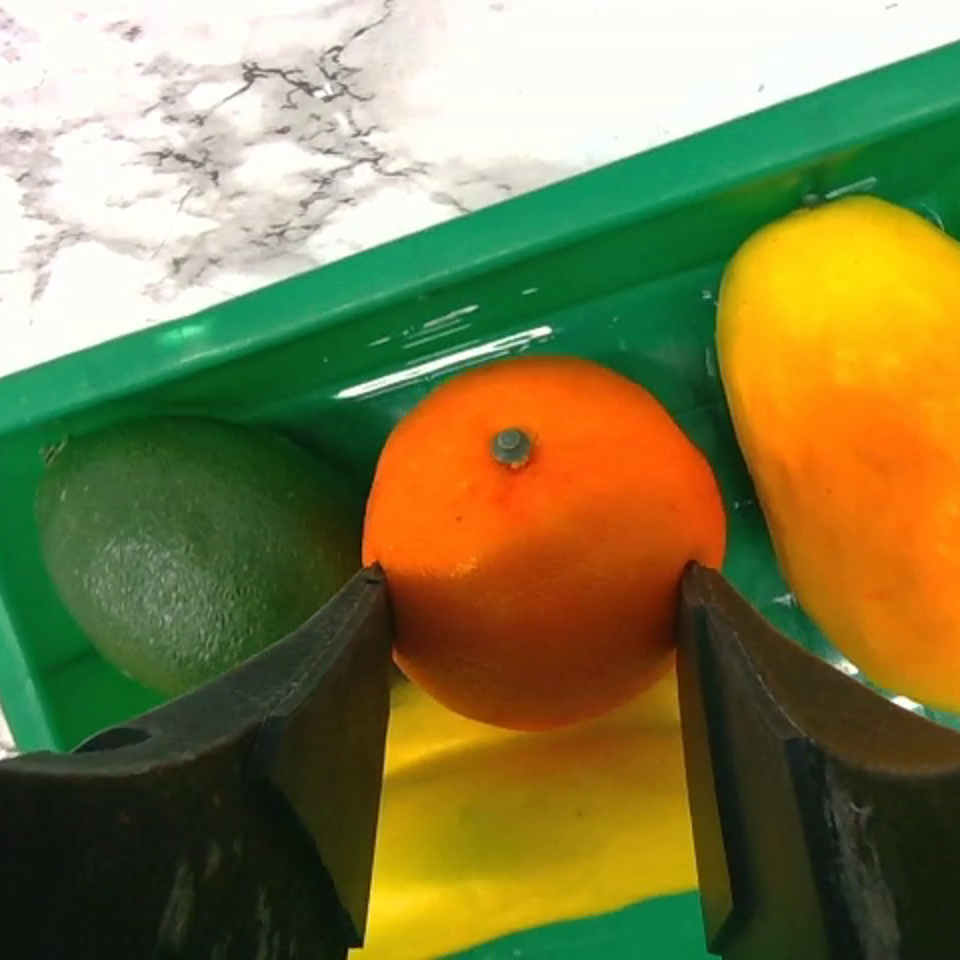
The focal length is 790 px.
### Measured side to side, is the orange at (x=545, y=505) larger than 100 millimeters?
no

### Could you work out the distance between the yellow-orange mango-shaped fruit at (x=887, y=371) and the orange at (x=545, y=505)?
approximately 67 millimeters

